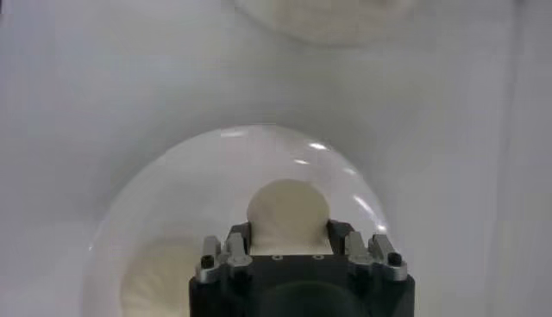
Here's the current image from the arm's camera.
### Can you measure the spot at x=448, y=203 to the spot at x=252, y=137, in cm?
28.2 cm

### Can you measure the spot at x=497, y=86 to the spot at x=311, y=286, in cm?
42.3 cm

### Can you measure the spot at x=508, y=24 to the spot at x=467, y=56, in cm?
8.9 cm

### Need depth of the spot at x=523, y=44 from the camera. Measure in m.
0.402 m

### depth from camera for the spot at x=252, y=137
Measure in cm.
27.5 cm

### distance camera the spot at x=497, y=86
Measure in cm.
39.4 cm

